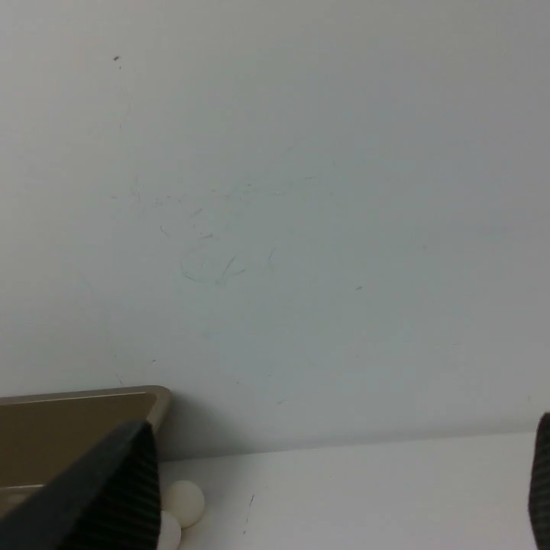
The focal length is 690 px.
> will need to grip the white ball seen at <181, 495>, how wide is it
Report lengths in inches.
1.5 inches wide.
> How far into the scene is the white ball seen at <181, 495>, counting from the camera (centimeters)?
Around 61.6 centimeters.
